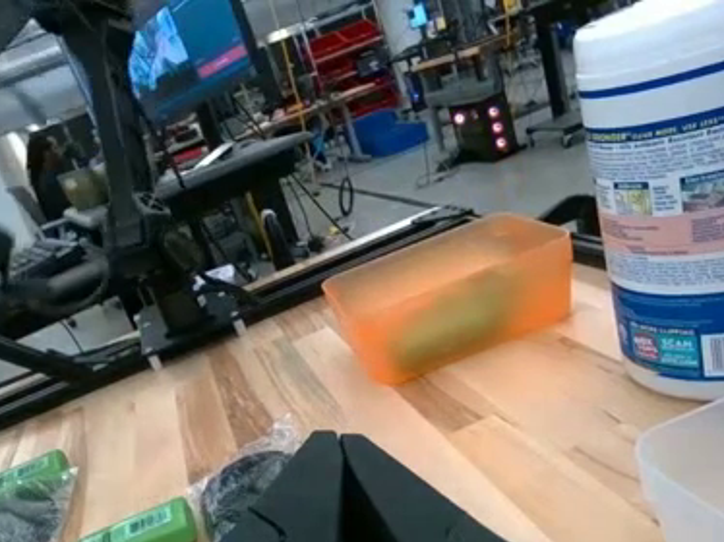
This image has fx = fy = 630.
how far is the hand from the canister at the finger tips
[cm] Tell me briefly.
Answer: 29.3 cm from the fingertips.
